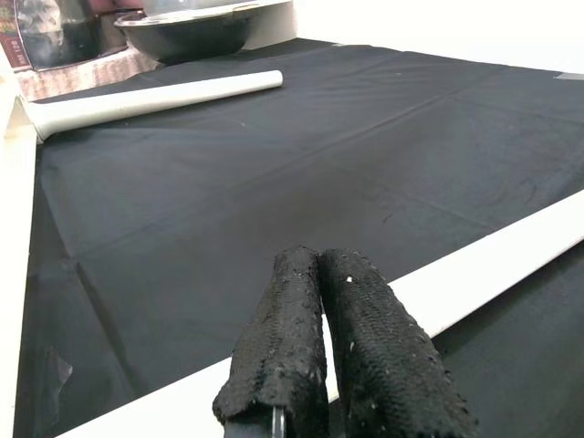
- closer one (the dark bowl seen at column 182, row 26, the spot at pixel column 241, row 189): The spot at pixel column 241, row 189.
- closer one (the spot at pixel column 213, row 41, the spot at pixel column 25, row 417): The spot at pixel column 25, row 417.
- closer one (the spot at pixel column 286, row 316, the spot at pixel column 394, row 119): The spot at pixel column 286, row 316.
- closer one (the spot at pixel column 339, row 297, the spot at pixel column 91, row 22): The spot at pixel column 339, row 297.
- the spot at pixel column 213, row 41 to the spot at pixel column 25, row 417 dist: 86.7 centimetres.
